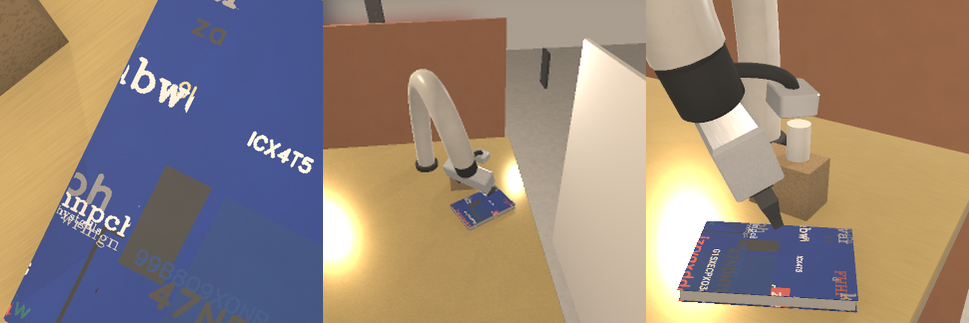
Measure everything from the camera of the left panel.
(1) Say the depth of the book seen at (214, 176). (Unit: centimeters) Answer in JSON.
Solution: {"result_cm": 16.2}
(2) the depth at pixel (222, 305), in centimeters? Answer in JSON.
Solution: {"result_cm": 16.4}
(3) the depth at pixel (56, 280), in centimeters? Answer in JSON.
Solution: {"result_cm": 16.7}
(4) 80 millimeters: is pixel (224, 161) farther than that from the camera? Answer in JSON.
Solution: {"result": true}
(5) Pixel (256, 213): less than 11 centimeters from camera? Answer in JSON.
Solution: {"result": false}
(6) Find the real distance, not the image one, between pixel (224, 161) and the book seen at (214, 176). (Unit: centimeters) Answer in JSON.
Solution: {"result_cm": 0.7}
